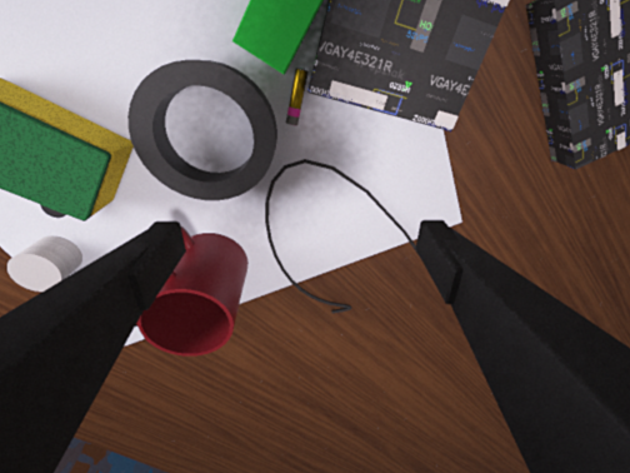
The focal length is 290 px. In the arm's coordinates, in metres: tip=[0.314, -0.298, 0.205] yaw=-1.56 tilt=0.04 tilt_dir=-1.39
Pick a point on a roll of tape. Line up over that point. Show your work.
Roll of tape: pixel (159, 143)
Going straight down, the gripper lands at: (299, 128)
Error right in the image ≈ -0.111 m
Error up in the image ≈ -0.008 m
Image right, in the arm's axes = (cos(yaw), sin(yaw)) = (cos(-1.56), sin(-1.56)) = (0.011, -1.000)
Image up, in the arm's axes = (-sin(yaw), cos(yaw)) = (1.000, 0.011)
Move = error right × image right + error up × image up = -0.111 × (0.011, -1.000) + (-0.008) × (1.000, 0.011) = (-0.009, 0.111) m
Goal = tip + move = (0.314, -0.298) + (-0.009, 0.111) = (0.305, -0.187) m
Distance to move = √((-0.009)² + 0.111²) = 0.111 m
Already lined up (within 0.02 m)? 0.111 ≥ 0.02, so no
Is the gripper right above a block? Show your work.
Block: pixel (281, 8)
Going straight down, the gripper lands at: (299, 128)
Error right in the image ≈ -0.010 m
Error up in the image ≈ 0.086 m
Image right, in the arm's axes = (cos(yaw), sin(yaw)) = (cos(-1.56), sin(-1.56)) = (0.011, -1.000)
Image up, in the arm's axes = (-sin(yaw), cos(yaw)) = (1.000, 0.011)
Move = error right × image right + error up × image up = -0.010 × (0.011, -1.000) + 0.086 × (1.000, 0.011) = (0.086, 0.011) m
Goal = tip + move = (0.314, -0.298) + (0.086, 0.011) = (0.400, -0.287) m
Distance to move = √(0.086² + 0.011²) = 0.087 m
Lined up (within 0.02 m)? 0.087 ≥ 0.02, so no
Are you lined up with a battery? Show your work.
Battery: pixel (296, 96)
Going straight down, the gripper lands at: (299, 128)
Error right in the image ≈ -0.002 m
Error up in the image ≈ 0.028 m
Image right, in the arm's axes = (cos(yaw), sin(yaw)) = (cos(-1.56), sin(-1.56)) = (0.011, -1.000)
Image up, in the arm's axes = (-sin(yaw), cos(yaw)) = (1.000, 0.011)
Move = error right × image right + error up × image up = -0.002 × (0.011, -1.000) + 0.028 × (1.000, 0.011) = (0.028, 0.002) m
Goal = tip + move = (0.314, -0.298) + (0.028, 0.002) = (0.342, -0.296) m
Distance to move = √(0.028² + 0.002²) = 0.028 m
Lined up (within 0.02 m)? 0.028 ≥ 0.02, so no
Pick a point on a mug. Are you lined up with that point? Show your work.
Mug: pixel (195, 314)
Going straight down, the gripper lands at: (299, 128)
Error right in the image ≈ -0.104 m
Error up in the image ≈ -0.172 m
Image right, in the arm's axes = (cos(yaw), sin(yaw)) = (cos(-1.56), sin(-1.56)) = (0.011, -1.000)
Image up, in the arm's axes = (-sin(yaw), cos(yaw)) = (1.000, 0.011)
Move = error right × image right + error up × image up = -0.104 × (0.011, -1.000) + (-0.172) × (1.000, 0.011) = (-0.173, 0.102) m
Goal = tip + move = (0.314, -0.298) + (-0.173, 0.102) = (0.141, -0.196) m
Distance to move = √((-0.173)² + 0.102²) = 0.201 m
Lined up (within 0.02 m)? 0.201 ≥ 0.02, so no
